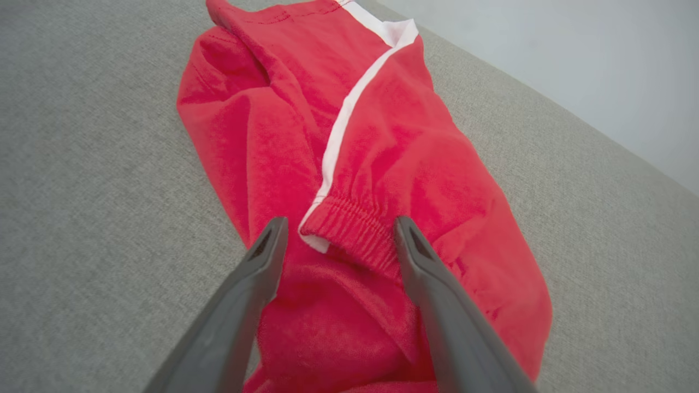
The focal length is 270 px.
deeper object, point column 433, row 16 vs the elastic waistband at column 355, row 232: point column 433, row 16
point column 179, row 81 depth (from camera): 157 mm
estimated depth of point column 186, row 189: 130 mm
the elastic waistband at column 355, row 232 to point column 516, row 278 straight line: 76 mm
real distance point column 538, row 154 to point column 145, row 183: 264 mm
